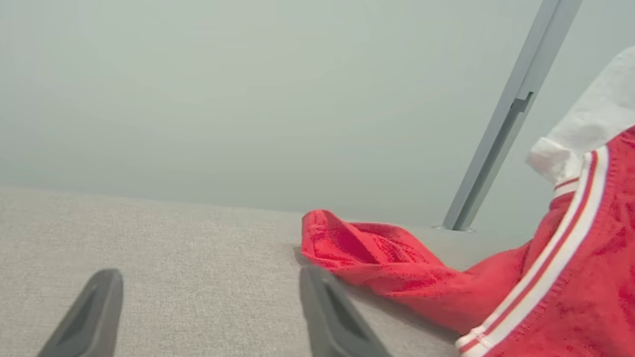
Looking through the camera, pixel column 626, row 126 is about 32.2 centimetres away.
Pixel column 164, row 252 and pixel column 431, row 150 differ in depth, and the closer of them is pixel column 164, row 252.
The distance from pixel column 103, row 146 to pixel column 465, row 282 is 57.1 centimetres.
Taking depth into account, pixel column 431, row 150 and pixel column 380, row 280 are 55.9 centimetres apart.
Between pixel column 103, row 146 and pixel column 295, row 202, the one that lies farther from the camera is pixel column 295, row 202.
distance from pixel column 626, row 126 to pixel column 164, row 252 is roughly 31.5 centimetres
The estimated depth of pixel column 465, row 282 from the camera is 32.4 centimetres.
